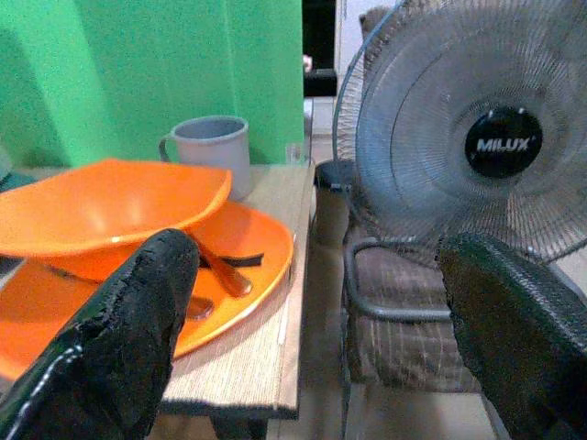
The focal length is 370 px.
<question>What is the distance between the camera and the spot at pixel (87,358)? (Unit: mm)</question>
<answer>56 millimetres</answer>
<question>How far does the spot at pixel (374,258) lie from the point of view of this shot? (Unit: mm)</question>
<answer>578 millimetres</answer>
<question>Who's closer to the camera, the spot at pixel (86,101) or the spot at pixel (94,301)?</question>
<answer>The spot at pixel (94,301)</answer>
